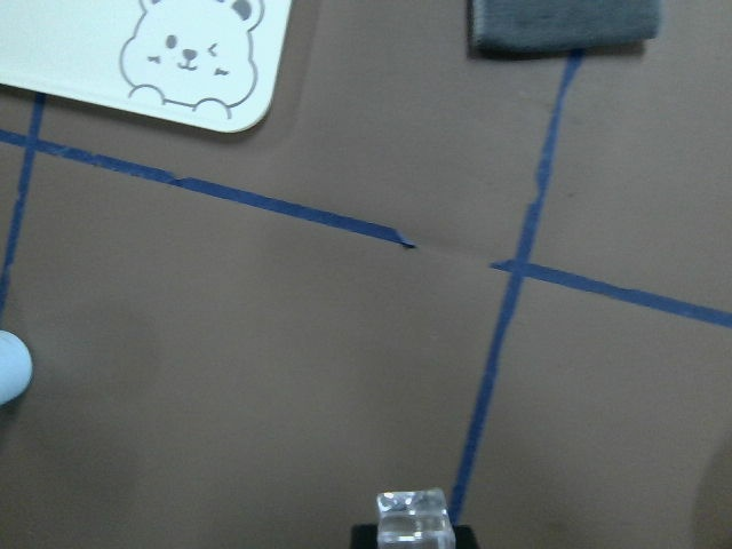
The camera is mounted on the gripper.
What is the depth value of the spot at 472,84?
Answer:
353 millimeters
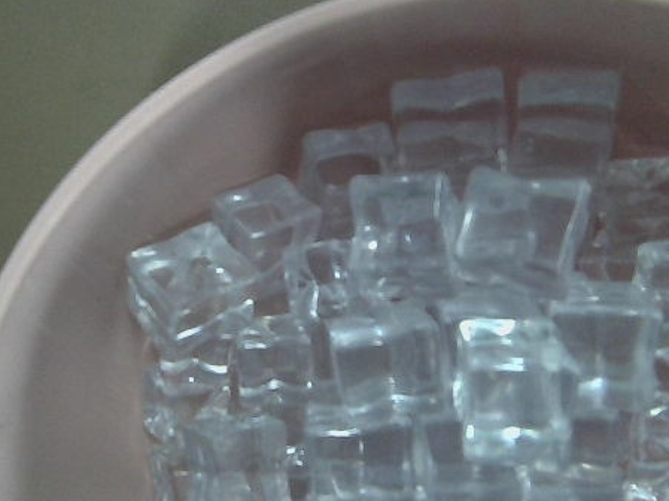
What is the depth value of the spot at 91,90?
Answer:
208 millimeters
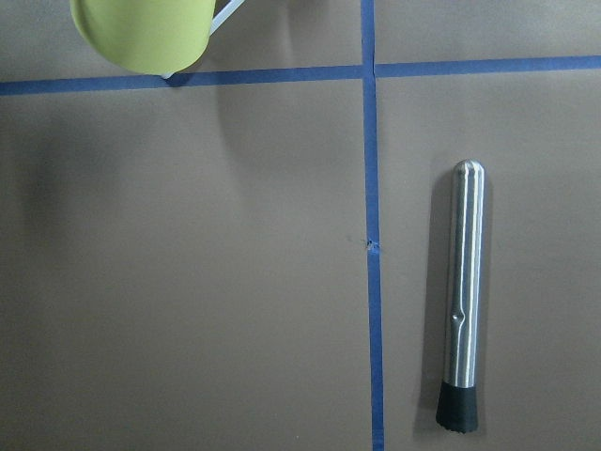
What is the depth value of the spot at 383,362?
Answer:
357 millimeters
